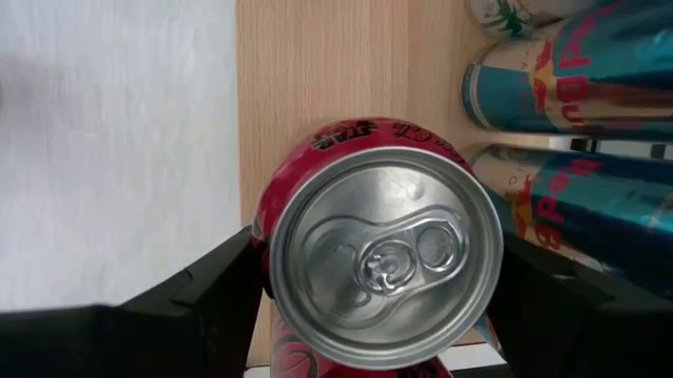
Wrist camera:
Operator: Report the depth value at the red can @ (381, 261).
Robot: 3.2 in
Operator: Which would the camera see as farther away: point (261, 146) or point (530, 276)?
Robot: Point (261, 146)
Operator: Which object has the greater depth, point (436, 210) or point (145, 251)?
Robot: Point (145, 251)
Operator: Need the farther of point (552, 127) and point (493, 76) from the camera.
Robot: Point (493, 76)
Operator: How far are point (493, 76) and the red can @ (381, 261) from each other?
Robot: 5.7 in
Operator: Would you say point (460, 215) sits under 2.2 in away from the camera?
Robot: No
